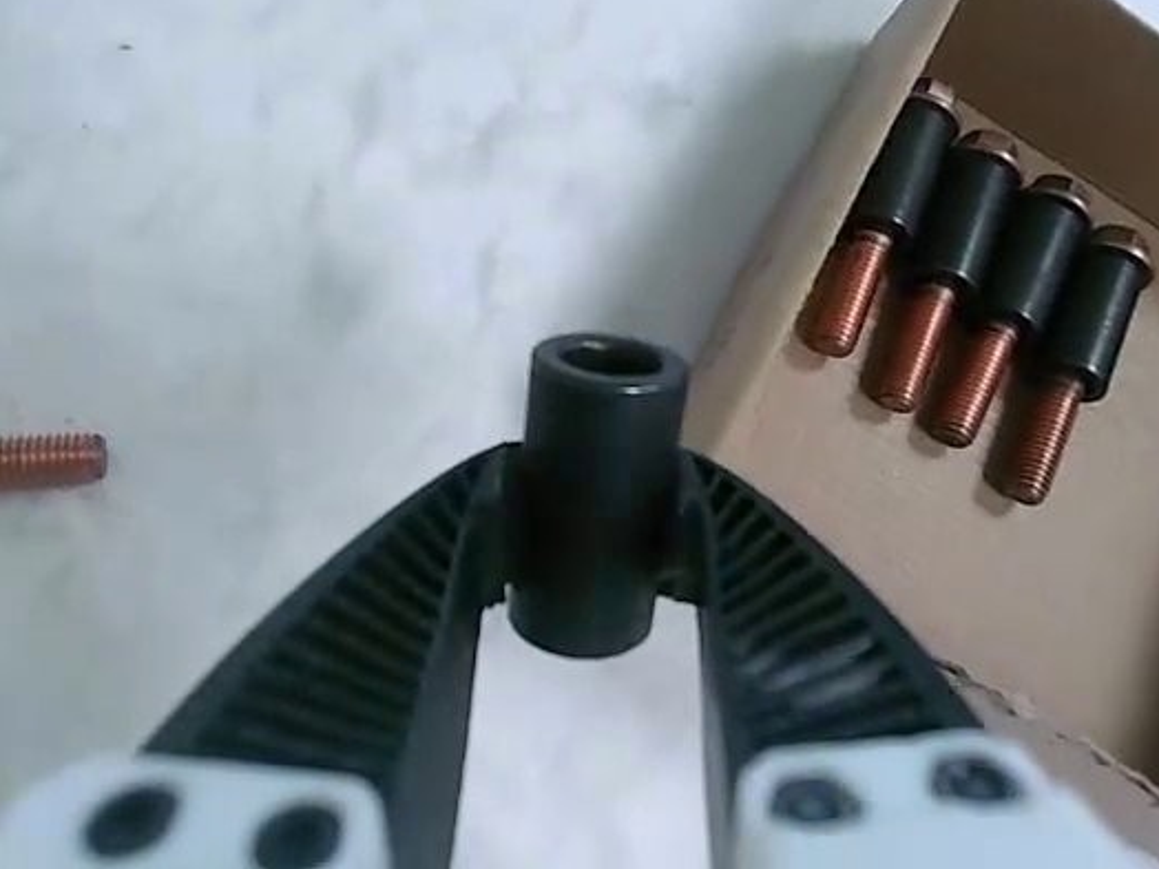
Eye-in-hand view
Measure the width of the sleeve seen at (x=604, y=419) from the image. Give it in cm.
Maybe 2.2 centimetres.
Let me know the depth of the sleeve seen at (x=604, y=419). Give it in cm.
Roughly 11.9 centimetres.
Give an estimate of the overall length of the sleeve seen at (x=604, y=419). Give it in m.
About 0.042 metres, I think.
